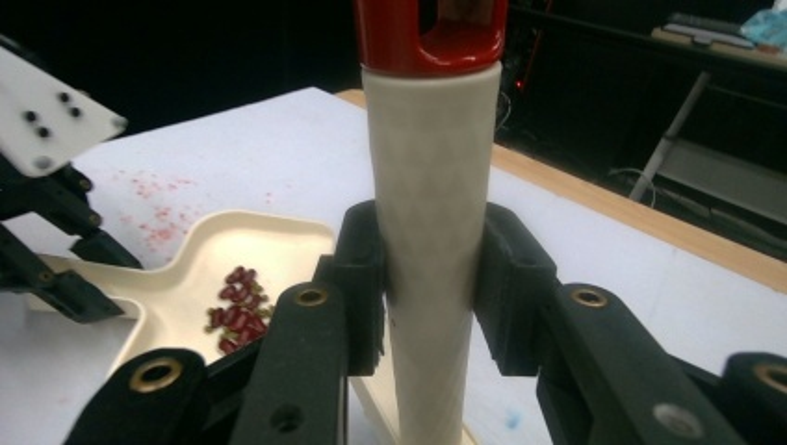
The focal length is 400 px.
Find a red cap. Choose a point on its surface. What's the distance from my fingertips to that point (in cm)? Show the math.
Where the fingertips would meet: at (424, 253), depth ≈ 11.2 cm
Red cap: at (461, 47), depth ≈ 6.4 cm
Forward = object depth − fingertip depth = 6.4 − 11.2 = -4.8 cm
Right of the fingertips ≈ 0.2 cm
Down from the fingertips ≈ -3.6 cm
Total distance = √(forward² + right² + down²) = √((-4.8)² + 0.2² + (-3.6)²) = 6.0 cm
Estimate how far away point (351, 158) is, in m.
0.452
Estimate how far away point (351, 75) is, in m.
1.547
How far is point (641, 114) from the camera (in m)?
1.464
